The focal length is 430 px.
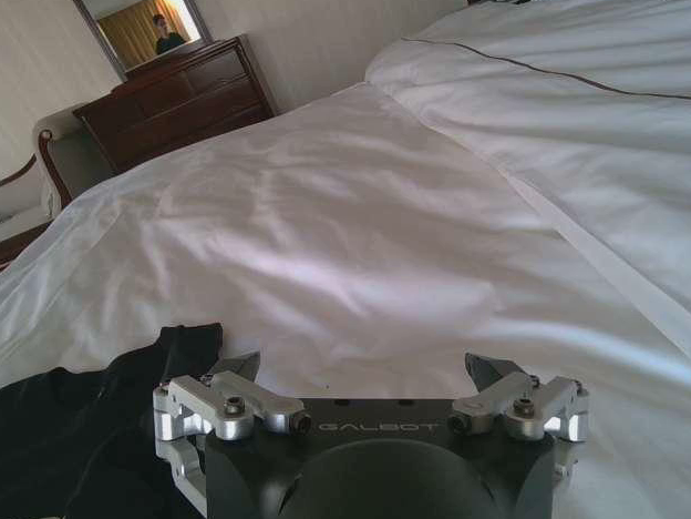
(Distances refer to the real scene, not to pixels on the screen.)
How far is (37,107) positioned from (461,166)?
3602 mm

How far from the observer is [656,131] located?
0.39 metres

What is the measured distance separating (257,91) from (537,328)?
9.214ft

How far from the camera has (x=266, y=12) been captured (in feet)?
9.82

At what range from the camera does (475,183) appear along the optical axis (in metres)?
0.54

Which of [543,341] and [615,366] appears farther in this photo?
[543,341]

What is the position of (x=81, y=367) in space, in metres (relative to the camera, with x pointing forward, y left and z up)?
(0.530, 0.327, -0.134)

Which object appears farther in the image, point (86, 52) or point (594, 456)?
point (86, 52)

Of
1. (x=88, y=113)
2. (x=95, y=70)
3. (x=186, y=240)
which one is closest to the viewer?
(x=186, y=240)

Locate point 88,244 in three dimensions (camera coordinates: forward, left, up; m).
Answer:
(0.912, 0.548, 0.032)

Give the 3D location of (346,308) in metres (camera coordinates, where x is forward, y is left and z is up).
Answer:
(0.444, -0.001, -0.051)

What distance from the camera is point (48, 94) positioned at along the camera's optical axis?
3.08 m

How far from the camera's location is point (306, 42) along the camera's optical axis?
3108mm

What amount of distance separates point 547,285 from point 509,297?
3.1cm

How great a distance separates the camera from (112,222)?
3.223 feet

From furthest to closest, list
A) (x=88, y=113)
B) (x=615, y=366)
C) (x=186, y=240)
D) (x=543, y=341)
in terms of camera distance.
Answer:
(x=88, y=113) → (x=186, y=240) → (x=543, y=341) → (x=615, y=366)

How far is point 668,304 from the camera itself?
0.879 ft

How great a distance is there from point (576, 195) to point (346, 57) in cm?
315.8

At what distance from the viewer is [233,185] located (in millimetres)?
888

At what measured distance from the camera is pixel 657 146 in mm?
357

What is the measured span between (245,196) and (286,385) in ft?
1.60

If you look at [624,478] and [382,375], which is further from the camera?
[382,375]

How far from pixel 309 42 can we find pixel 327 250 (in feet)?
9.95
